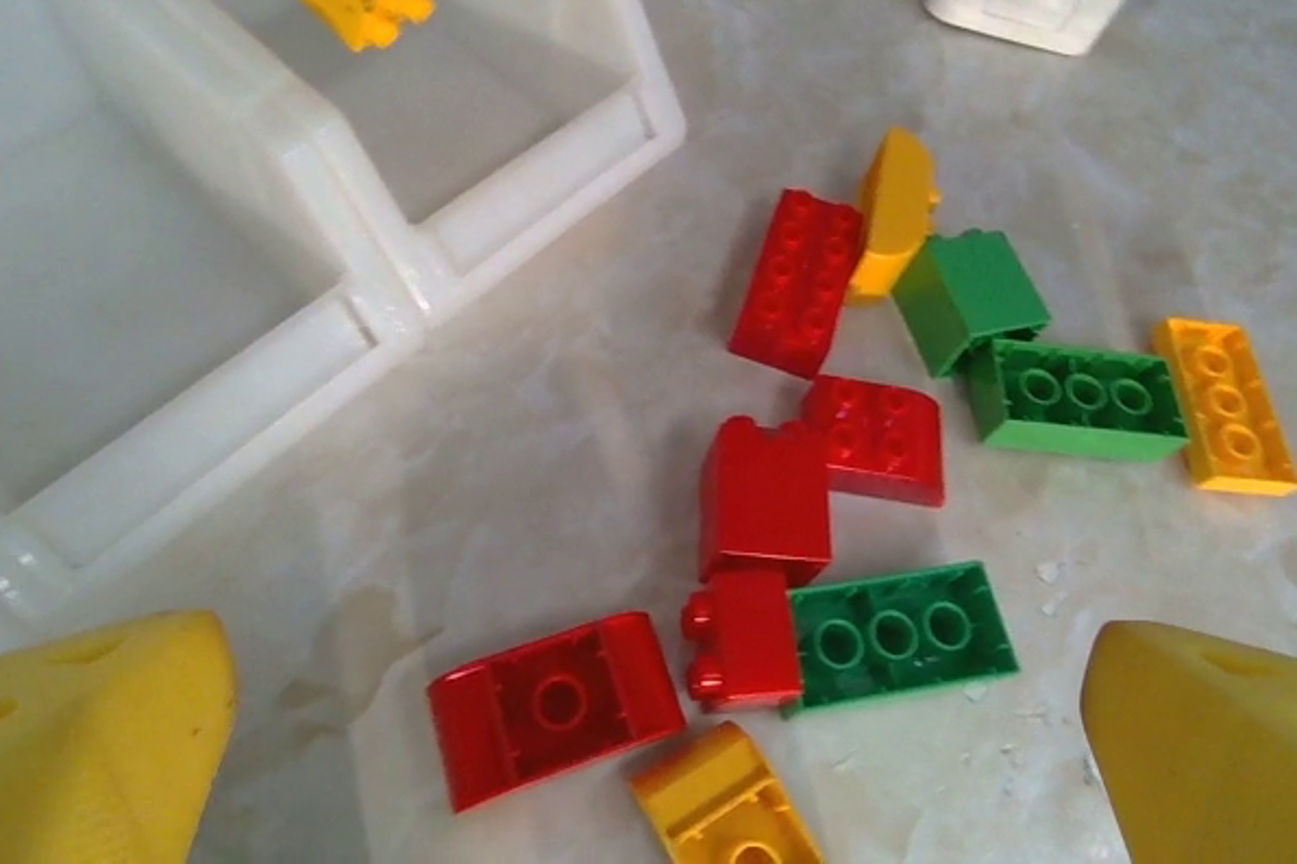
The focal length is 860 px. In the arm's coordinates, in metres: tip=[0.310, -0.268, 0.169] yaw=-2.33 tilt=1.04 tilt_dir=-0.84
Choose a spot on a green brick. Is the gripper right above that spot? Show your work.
Green brick: at (923, 630)
Going straight down, the gripper lands at: (571, 798)
Error right in the image: about 0.092 m
Error up in the image: about 0.041 m
Image right, in the arm's axes = (cos(yaw), sin(yaw)) = (cos(-2.33), sin(-2.33)) = (-0.688, -0.725)
Image up, in the arm's axes = (-sin(yaw), cos(yaw)) = (0.725, -0.688)
Move = error right * image right + error up * image up = 0.092 * (-0.688, -0.725) + 0.041 * (0.725, -0.688) = (-0.034, -0.095) m
New position = tip + move = (0.310, -0.268) + (-0.034, -0.095) = (0.276, -0.363) m
Length of the move = sqrt((-0.034)^2 + (-0.095)^2) = 0.101 m
Lined up (within 0.02 m)? 0.101 >= 0.02, so no
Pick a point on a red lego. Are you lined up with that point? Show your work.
Red lego: at (527, 712)
Going straight down, the gripper lands at: (571, 798)
Error right in the image: about -0.013 m
Error up in the image: about 0.017 m
Image right, in the arm's axes = (cos(yaw), sin(yaw)) = (cos(-2.33), sin(-2.33)) = (-0.688, -0.725)
Image up, in the arm's axes = (-sin(yaw), cos(yaw)) = (0.725, -0.688)
Move = error right * image right + error up * image up = -0.013 * (-0.688, -0.725) + 0.017 * (0.725, -0.688) = (0.021, -0.002) m
New position = tip + move = (0.310, -0.268) + (0.021, -0.002) = (0.331, -0.270) m
Length of the move = sqrt(0.021^2 + (-0.002)^2) = 0.021 m
Lined up (within 0.02 m)? 0.021 >= 0.02, so no
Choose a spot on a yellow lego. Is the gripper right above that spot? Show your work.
Yellow lego: at (1239, 451)
Going straight down, the gripper lands at: (571, 798)
Error right in the image: about 0.224 m
Error up in the image: about 0.110 m
Image right, in the arm's axes = (cos(yaw), sin(yaw)) = (cos(-2.33), sin(-2.33)) = (-0.688, -0.725)
Image up, in the arm's axes = (-sin(yaw), cos(yaw)) = (0.725, -0.688)
Move = error right * image right + error up * image up = 0.224 * (-0.688, -0.725) + 0.110 * (0.725, -0.688) = (-0.074, -0.238) m
New position = tip + move = (0.310, -0.268) + (-0.074, -0.238) = (0.236, -0.506) m
Length of the move = sqrt((-0.074)^2 + (-0.238)^2) = 0.249 m
Lined up (within 0.02 m)? 0.249 >= 0.02, so no
